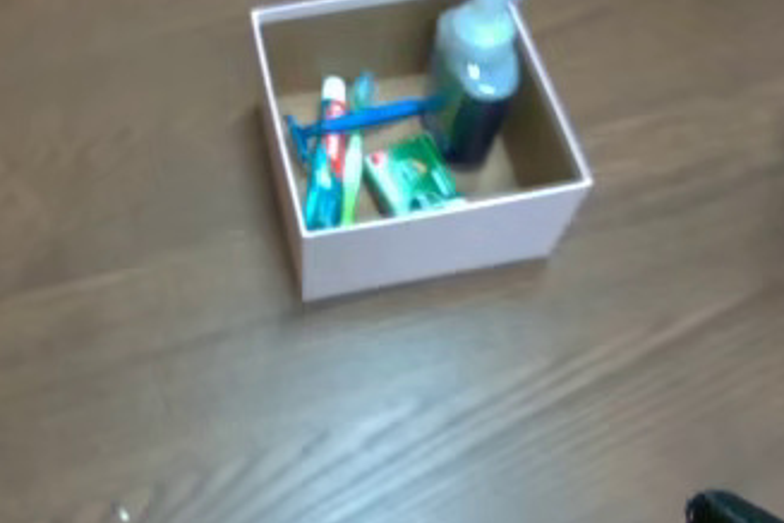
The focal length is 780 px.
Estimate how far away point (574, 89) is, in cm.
64.2
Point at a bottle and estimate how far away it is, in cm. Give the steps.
Location: (475, 61)
Endpoints: (435, 43), (516, 51)
Apparent span = √((516 - 435)² + (51 - 43)²) = 81 px
Real span ≈ 5.5 cm
Depth = focal length × real span / apparent span = 780 × 5.5 / 81 = 53.0 cm
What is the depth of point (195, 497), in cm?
49.2
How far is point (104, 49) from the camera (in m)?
0.659
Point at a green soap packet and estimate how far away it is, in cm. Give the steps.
Location: (406, 169)
Endpoints: (375, 193), (445, 166)
Apparent span = √((445 - 375)² + (193 - 166)²) = 75 px
Real span ≈ 5.5 cm
Depth = focal length × real span / apparent span = 780 × 5.5 / 75 = 57.2 cm
